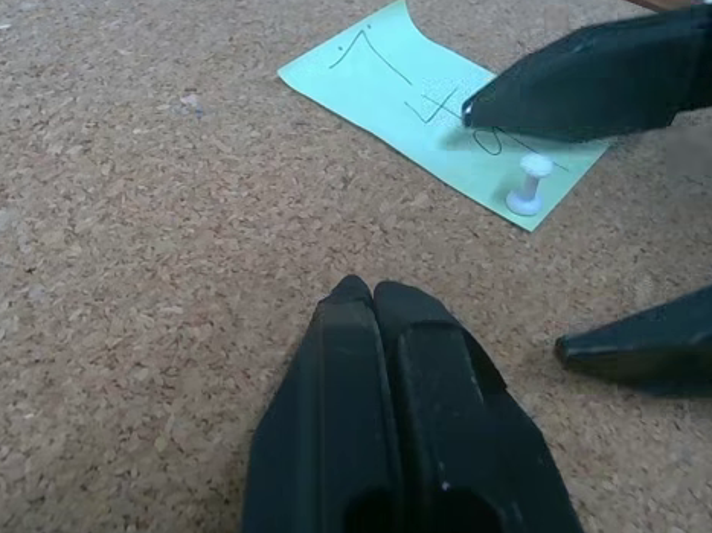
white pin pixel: (532,183)
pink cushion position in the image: no pink cushion in this image
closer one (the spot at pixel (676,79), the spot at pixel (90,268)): the spot at pixel (90,268)
